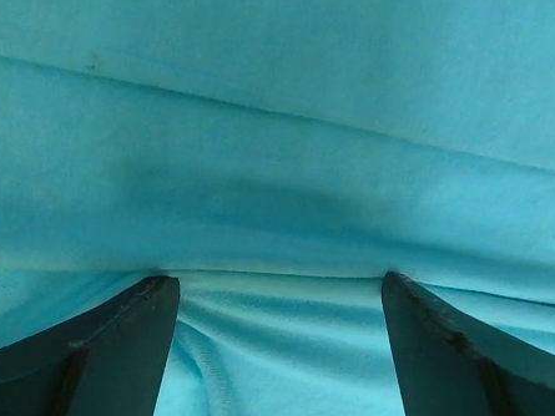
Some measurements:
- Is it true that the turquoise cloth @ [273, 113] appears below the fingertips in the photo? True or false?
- false
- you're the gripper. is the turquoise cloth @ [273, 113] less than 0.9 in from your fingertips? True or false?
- false
